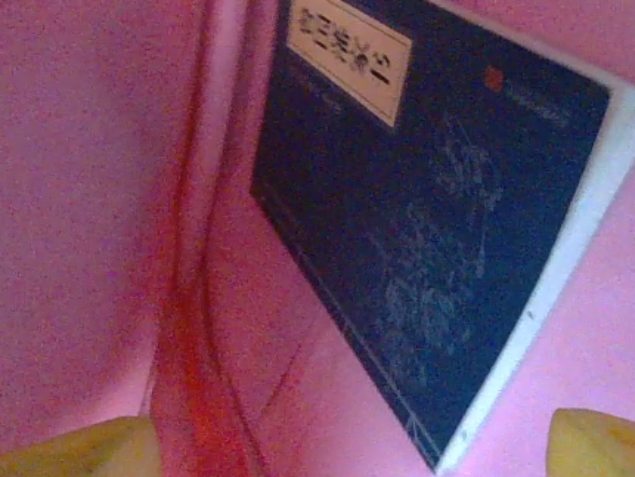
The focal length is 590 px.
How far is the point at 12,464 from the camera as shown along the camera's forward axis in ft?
0.250

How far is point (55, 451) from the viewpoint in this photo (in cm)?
8.0

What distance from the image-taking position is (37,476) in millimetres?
73

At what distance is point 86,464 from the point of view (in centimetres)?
7.6

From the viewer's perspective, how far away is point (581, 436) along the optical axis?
0.079 m

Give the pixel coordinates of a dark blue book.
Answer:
(433, 241)

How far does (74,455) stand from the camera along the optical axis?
3.10 inches
